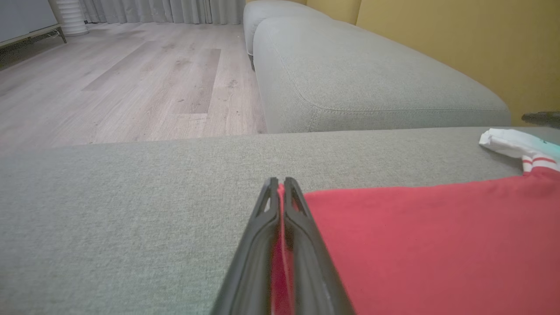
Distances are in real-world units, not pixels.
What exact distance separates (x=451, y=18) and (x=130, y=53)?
2.11 meters

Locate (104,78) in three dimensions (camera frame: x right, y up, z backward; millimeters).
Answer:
(-1091, 559, -1284)

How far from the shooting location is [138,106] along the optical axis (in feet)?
3.42

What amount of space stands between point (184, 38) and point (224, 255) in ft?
8.54

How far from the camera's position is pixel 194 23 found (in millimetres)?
2802

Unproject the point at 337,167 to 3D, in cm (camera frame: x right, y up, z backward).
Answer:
(5.5, 0.0, -20.6)

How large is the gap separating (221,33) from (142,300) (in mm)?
2872

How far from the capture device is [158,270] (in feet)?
0.41

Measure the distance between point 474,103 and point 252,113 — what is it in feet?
2.72

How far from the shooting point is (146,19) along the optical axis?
8.986 feet

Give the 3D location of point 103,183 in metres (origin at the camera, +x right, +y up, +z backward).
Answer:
(-0.154, -0.013, -0.183)

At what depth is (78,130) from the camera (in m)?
0.86

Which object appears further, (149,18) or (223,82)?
(149,18)

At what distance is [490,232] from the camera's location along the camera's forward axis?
0.494 ft

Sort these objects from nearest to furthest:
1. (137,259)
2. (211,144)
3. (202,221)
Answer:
(137,259) < (202,221) < (211,144)

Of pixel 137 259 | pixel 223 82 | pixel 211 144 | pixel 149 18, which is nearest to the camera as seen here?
pixel 137 259

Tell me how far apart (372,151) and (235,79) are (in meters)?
1.32

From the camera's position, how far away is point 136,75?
4.398 ft

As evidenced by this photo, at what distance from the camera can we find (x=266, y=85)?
703 millimetres

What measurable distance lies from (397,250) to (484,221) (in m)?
0.08

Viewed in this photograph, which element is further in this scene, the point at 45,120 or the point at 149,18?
the point at 149,18

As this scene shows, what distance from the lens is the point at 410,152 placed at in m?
0.23

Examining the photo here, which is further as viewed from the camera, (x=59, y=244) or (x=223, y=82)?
(x=223, y=82)
